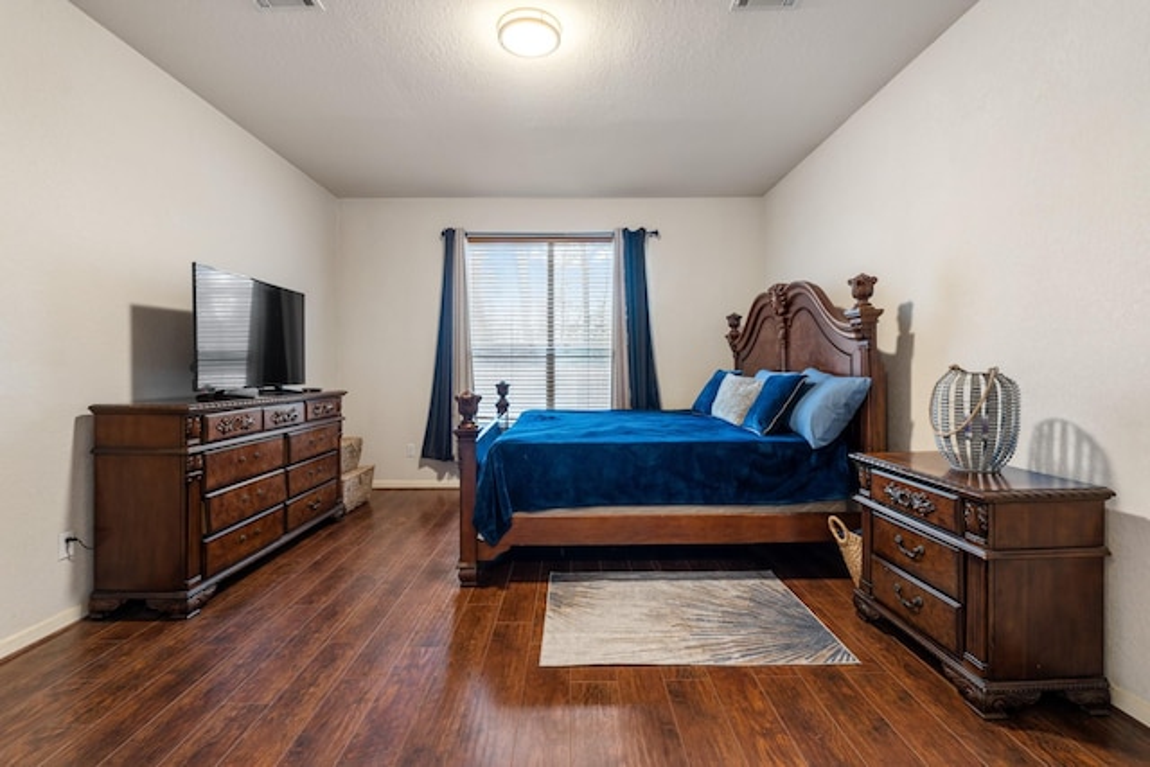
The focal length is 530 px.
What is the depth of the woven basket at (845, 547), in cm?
249.6
